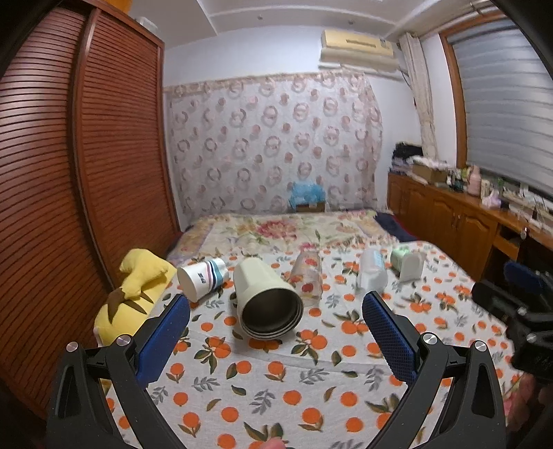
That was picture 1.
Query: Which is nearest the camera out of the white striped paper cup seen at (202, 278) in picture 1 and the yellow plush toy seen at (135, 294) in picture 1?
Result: the white striped paper cup
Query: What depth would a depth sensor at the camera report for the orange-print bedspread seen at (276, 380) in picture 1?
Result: 0.220 metres
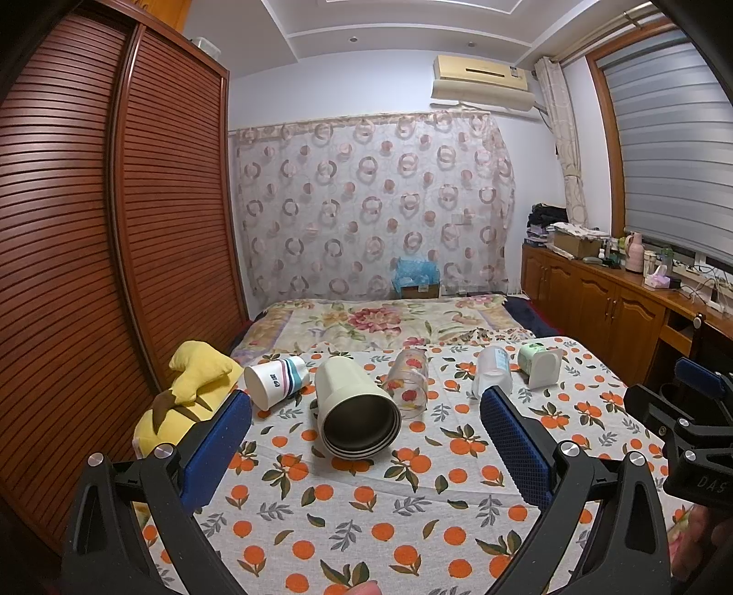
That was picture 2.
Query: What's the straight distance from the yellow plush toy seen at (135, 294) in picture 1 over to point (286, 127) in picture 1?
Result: 2.004 metres
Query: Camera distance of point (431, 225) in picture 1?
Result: 1.453 metres
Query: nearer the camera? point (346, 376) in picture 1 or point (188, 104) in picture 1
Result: point (346, 376) in picture 1
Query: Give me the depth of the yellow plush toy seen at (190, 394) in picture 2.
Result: 0.511 metres
